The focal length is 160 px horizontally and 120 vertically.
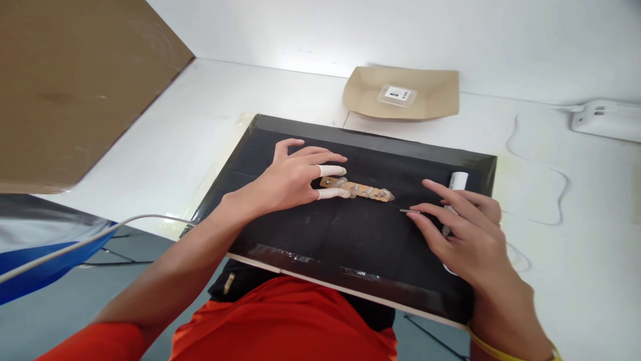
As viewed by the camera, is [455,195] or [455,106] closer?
[455,195]

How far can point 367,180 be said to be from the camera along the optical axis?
26.5cm

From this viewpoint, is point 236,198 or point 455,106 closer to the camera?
point 236,198

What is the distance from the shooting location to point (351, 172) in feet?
0.89

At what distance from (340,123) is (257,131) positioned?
163 millimetres

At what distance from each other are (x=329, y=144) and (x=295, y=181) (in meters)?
0.15

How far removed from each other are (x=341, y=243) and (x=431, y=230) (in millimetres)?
123

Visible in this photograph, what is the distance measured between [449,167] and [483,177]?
0.182ft

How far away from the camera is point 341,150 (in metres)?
0.28

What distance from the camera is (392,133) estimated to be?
287mm

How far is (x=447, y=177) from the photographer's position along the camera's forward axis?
259 mm

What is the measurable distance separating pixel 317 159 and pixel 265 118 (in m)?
0.21

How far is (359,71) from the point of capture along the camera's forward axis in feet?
0.94

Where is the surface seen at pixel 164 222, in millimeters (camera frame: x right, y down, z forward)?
(-275, 100, 274)

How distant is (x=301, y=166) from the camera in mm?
170

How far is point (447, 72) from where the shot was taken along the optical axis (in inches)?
10.56

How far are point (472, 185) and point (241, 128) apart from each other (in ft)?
1.43

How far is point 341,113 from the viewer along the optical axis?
0.31 m

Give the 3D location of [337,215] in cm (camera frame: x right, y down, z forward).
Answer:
(2.8, 7.6, 25.2)

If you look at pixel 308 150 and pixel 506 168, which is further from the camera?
pixel 506 168

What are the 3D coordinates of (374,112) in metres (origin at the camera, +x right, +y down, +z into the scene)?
(0.106, -0.171, 0.300)
